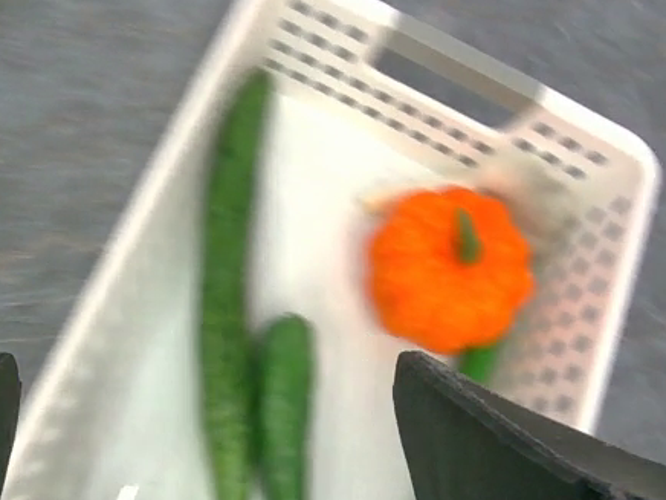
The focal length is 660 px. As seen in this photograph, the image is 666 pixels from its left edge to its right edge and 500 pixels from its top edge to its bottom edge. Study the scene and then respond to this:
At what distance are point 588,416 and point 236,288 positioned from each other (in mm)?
162

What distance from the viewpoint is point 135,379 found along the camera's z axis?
1.024 feet

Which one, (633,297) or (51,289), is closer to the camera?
(51,289)

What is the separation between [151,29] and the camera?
0.372m

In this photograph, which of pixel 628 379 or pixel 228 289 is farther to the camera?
pixel 628 379

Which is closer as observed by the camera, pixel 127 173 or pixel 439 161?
pixel 127 173

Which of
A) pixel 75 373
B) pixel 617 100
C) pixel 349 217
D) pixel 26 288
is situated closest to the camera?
pixel 75 373

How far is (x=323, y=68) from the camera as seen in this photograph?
35.4 cm

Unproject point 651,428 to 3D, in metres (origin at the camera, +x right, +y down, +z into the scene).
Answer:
(0.176, 0.102, 0.402)

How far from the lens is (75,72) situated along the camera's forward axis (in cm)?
34.9

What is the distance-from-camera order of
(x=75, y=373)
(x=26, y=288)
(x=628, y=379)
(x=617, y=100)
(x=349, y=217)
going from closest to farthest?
(x=75, y=373)
(x=26, y=288)
(x=349, y=217)
(x=628, y=379)
(x=617, y=100)

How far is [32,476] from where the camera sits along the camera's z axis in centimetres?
26.1

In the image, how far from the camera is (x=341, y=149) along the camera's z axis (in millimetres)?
383

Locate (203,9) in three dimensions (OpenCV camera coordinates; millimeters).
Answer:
(-76, -140, 386)

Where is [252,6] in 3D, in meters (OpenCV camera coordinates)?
(-0.037, -0.108, 0.300)

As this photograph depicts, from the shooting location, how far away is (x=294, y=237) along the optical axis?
1.181 feet

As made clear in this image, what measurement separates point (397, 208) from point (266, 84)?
0.096 m

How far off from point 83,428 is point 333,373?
130mm

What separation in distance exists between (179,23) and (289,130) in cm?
9.0

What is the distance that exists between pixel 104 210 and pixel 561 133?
0.228m

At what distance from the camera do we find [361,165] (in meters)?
0.384

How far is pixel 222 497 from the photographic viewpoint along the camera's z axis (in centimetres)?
28.7

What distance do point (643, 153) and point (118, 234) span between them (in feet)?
0.841
